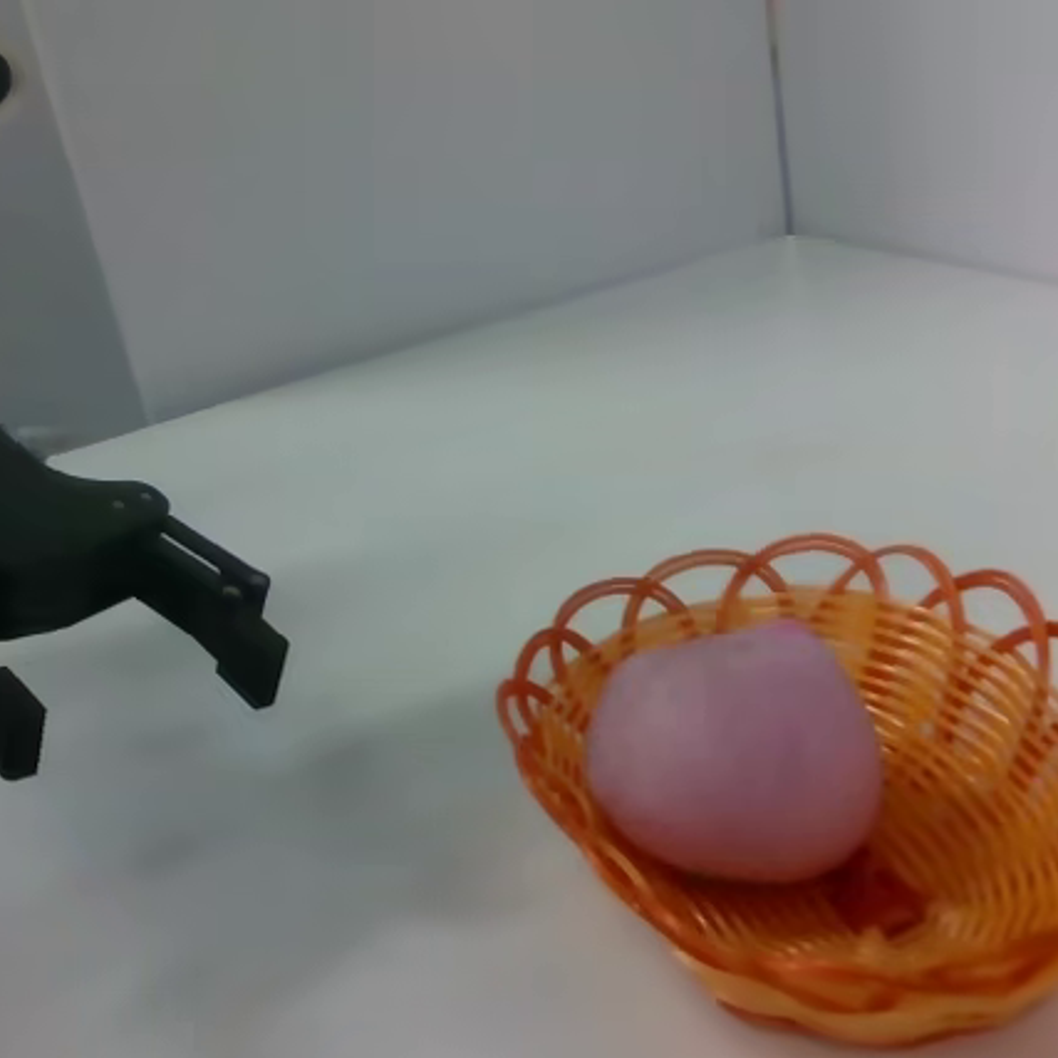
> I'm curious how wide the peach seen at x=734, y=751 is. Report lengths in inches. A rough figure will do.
about 2 inches
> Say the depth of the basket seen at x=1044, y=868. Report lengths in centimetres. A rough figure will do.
about 30 centimetres
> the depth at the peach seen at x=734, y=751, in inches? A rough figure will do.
about 12 inches
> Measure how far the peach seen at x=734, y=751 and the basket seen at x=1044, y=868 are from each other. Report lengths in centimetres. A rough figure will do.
about 6 centimetres
